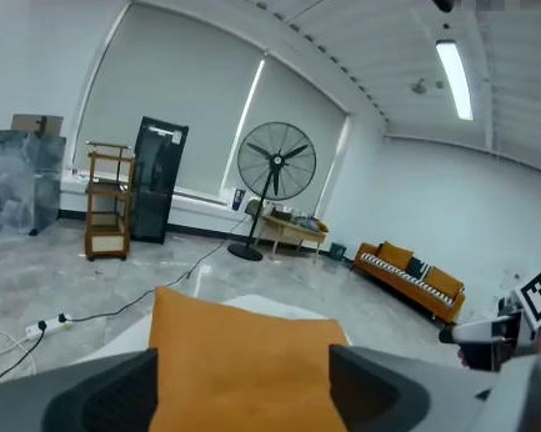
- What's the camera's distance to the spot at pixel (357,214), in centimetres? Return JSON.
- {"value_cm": 385}
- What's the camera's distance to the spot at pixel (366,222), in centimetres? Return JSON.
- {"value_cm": 365}
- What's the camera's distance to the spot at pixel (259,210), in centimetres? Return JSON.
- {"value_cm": 209}
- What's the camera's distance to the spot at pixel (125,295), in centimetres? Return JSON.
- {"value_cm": 74}
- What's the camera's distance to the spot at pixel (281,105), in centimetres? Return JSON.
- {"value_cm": 263}
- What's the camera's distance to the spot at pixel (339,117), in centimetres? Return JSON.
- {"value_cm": 327}
